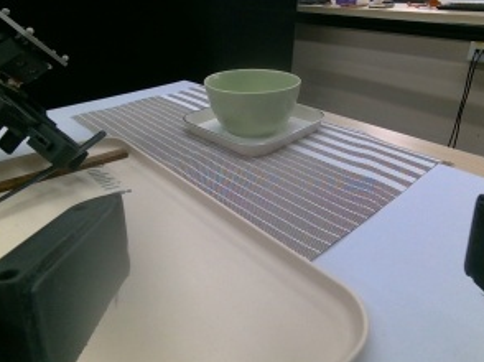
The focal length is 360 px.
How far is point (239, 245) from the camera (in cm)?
26.9
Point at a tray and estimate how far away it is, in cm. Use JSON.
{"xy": [229, 310], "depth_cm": 21.8}
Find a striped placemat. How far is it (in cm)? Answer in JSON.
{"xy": [307, 191], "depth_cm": 34.3}
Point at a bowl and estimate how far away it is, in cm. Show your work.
Position in the image: (251, 94)
Edges: (211, 102), (295, 102)
Size in pixels = 295 - 211 = 84 px
Real size ~ 9.9 cm
Distance from the camera = focal length * real size / size in pixels = 360 * 9.9 / 84 = 42.4 cm
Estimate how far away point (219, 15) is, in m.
1.085
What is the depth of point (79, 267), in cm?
6.6
